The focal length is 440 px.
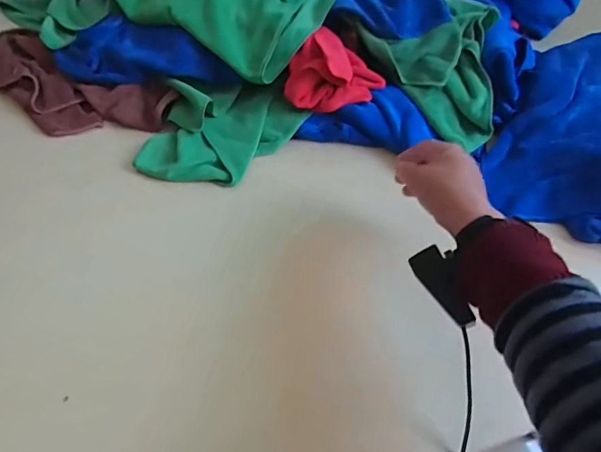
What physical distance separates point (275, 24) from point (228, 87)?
0.360 feet

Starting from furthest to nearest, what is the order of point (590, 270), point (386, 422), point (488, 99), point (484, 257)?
point (488, 99) > point (590, 270) > point (386, 422) > point (484, 257)

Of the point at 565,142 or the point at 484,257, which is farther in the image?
the point at 565,142

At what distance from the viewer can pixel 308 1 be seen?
2.221 feet

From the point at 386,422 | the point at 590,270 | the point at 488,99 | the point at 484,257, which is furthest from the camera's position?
the point at 488,99

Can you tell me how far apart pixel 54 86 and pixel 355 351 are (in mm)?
576

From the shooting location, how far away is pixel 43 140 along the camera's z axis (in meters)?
0.629

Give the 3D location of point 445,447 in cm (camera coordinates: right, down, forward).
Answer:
(12.1, 18.6, 37.1)

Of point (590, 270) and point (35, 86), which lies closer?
point (590, 270)

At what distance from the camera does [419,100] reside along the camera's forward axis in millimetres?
606

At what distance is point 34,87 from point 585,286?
0.722 meters

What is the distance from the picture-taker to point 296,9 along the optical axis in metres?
0.653

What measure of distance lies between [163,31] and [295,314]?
0.458 meters

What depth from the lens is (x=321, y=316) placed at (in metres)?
0.466

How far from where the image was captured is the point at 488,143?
0.611 m

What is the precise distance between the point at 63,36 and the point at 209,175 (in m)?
0.388

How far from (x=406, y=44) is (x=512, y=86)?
0.529ft

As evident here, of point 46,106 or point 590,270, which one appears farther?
point 46,106

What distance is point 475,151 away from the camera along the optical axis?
596 millimetres

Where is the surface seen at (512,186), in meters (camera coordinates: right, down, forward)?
(0.267, -0.049, 0.556)

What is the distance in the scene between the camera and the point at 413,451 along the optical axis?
385 millimetres

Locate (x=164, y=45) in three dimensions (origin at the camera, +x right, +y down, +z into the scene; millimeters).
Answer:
(-198, -262, 646)

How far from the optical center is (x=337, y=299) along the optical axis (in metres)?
0.470
